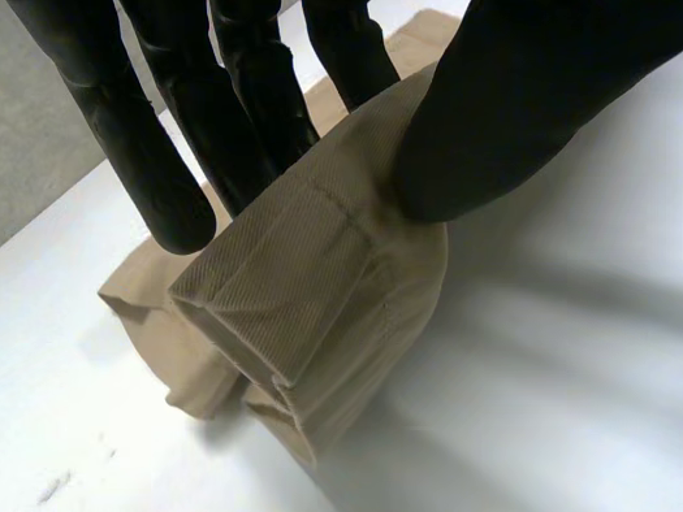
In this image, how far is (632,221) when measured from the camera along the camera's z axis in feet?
1.001

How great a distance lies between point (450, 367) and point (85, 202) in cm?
66.0

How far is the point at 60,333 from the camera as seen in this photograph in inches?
19.97

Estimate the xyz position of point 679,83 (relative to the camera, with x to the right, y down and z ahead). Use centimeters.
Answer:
(24.0, -12.3, 36.8)

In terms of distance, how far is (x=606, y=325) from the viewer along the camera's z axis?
270 millimetres

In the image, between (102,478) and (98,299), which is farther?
(98,299)

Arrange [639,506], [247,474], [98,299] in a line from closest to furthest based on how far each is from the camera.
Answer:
1. [639,506]
2. [247,474]
3. [98,299]

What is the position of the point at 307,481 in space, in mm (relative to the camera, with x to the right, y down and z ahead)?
(-19, 125, 284)

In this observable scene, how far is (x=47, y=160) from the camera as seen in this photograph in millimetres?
797

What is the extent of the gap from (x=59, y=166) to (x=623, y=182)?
810 millimetres

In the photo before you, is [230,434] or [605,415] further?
[230,434]

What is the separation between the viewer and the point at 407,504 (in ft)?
0.831

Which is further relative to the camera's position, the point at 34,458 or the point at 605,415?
the point at 34,458

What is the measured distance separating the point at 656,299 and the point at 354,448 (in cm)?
17.7

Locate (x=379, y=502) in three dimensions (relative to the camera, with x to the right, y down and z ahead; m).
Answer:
(0.019, 0.124, 0.260)

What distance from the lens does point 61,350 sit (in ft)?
1.588

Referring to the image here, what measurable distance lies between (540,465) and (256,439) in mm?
164

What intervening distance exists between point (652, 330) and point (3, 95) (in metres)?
0.862

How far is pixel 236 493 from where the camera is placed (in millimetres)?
297

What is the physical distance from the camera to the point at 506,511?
0.764 ft

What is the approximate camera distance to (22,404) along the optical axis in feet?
1.469

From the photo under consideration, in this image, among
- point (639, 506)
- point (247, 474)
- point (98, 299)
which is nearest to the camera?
point (639, 506)

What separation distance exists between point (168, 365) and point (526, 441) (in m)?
0.259
